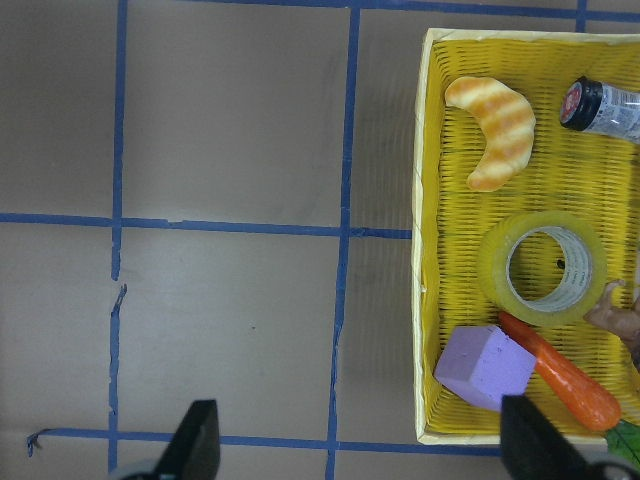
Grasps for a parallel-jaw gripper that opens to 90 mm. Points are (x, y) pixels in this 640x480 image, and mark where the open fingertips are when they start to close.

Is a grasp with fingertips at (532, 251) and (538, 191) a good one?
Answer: Yes

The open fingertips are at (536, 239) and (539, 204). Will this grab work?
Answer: Yes

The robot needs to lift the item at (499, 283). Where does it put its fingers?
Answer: [[541, 244], [555, 201]]

